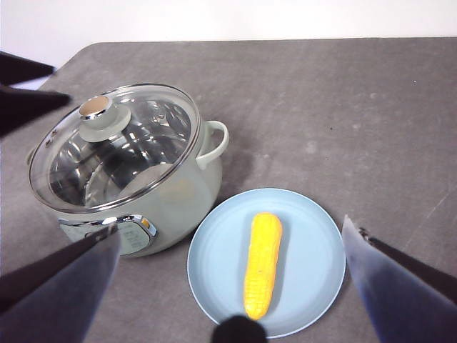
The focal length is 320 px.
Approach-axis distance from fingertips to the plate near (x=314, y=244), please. 24.3 cm
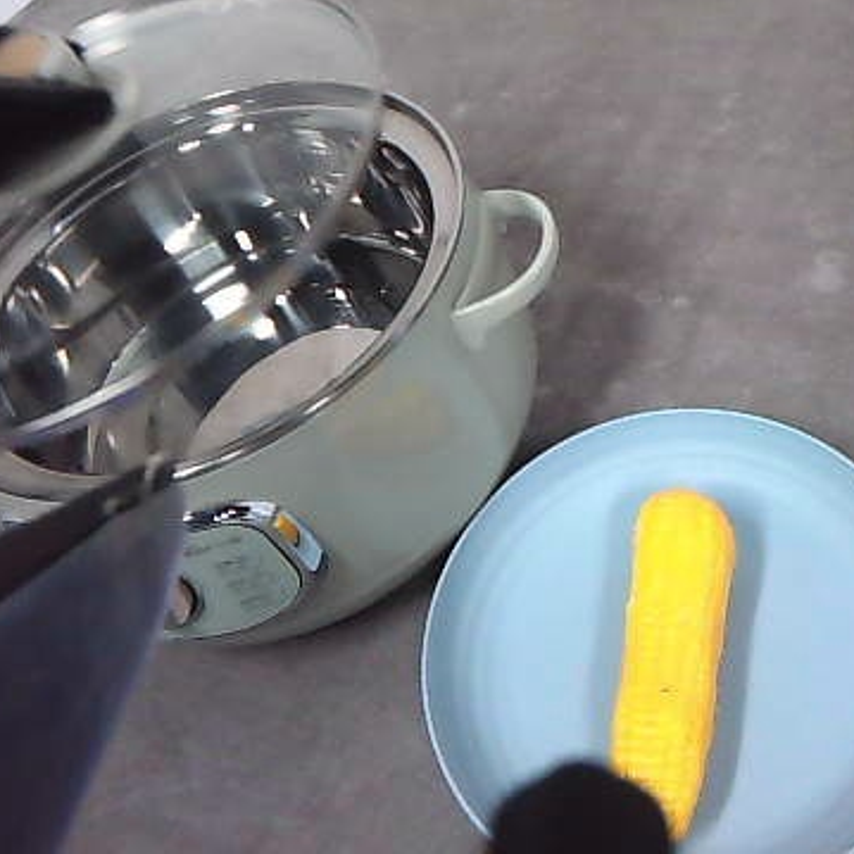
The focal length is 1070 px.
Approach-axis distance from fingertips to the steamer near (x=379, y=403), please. 23.9 cm
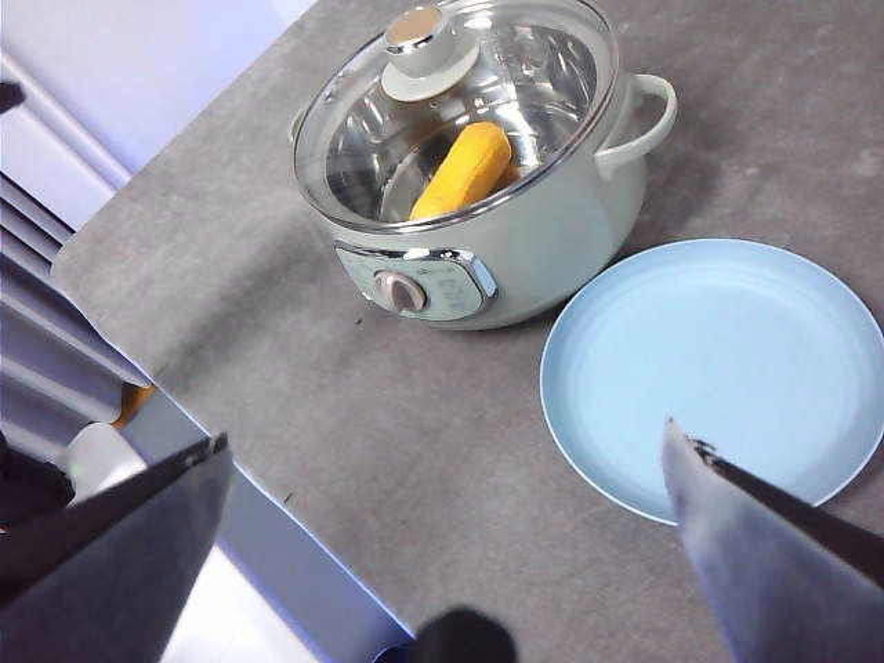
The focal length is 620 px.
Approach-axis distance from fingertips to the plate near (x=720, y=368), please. 25.0 cm
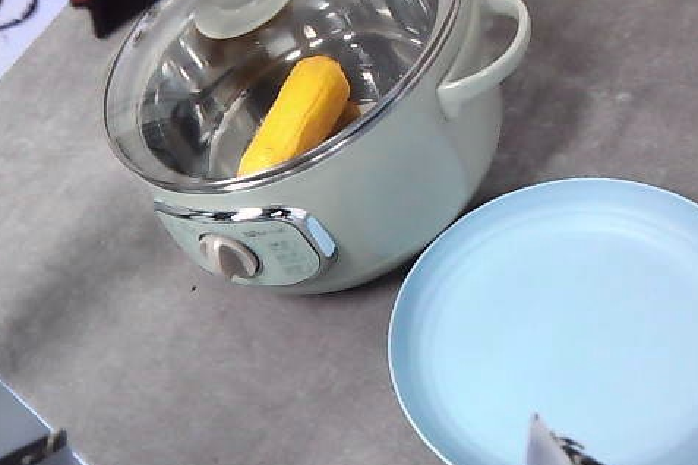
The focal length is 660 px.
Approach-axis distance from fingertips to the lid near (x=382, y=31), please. 40.2 cm
